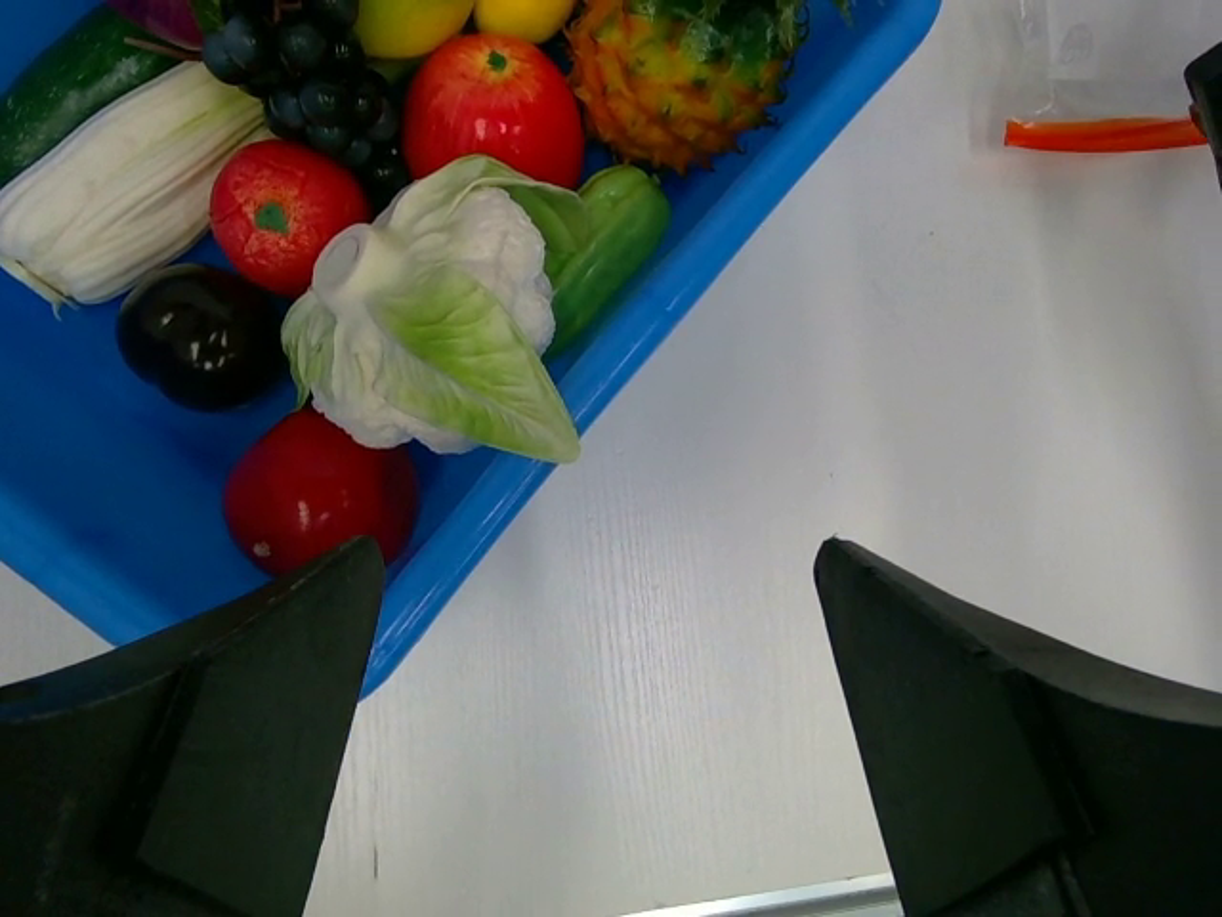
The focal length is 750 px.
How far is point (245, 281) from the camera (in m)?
0.315
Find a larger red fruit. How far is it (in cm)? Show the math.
Position in the image: (308, 488)
Opposite edges: (236, 466), (405, 542)
Apparent size = sqrt((405 - 236)**2 + (542 - 466)**2) = 185 px
Actual size ~ 7.2 cm
Distance = focal length * actual size / apparent size = 750 * 7.2 / 185 = 29.2 cm
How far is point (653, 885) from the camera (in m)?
0.370
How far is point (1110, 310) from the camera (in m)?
0.435
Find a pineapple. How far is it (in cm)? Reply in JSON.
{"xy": [673, 77], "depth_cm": 30.0}
